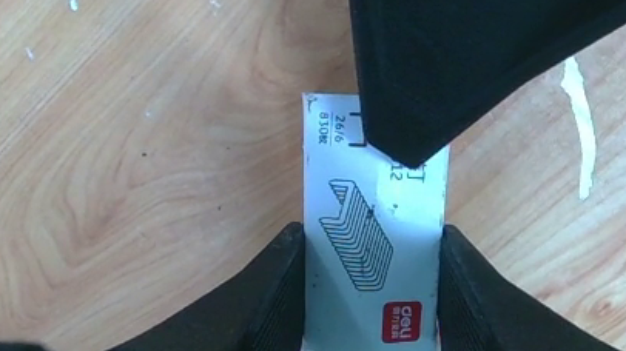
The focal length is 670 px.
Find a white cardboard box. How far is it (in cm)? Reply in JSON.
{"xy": [373, 200], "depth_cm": 13.6}
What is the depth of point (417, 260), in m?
0.14
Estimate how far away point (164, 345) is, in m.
0.08
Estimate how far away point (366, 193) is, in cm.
13.5
